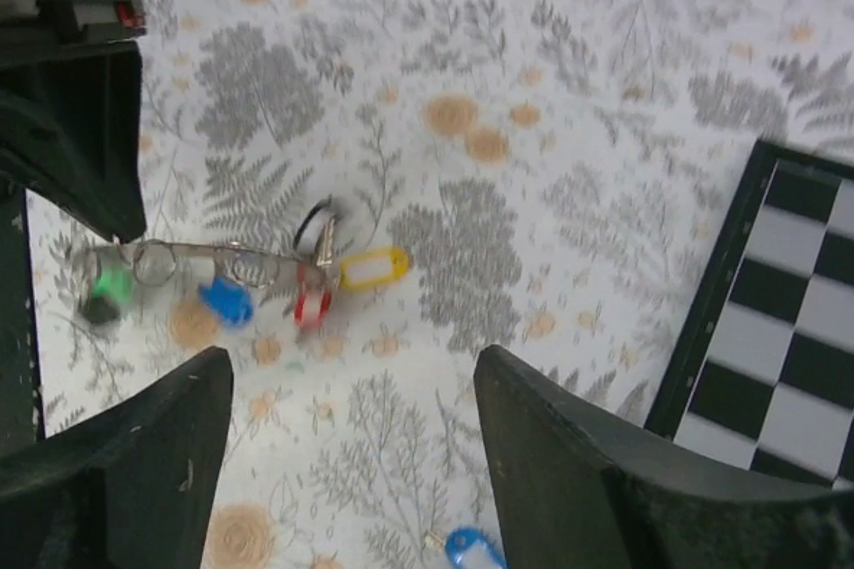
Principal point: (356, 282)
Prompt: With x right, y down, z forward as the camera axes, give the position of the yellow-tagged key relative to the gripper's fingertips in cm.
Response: (1.6, -2.8, 27.0)

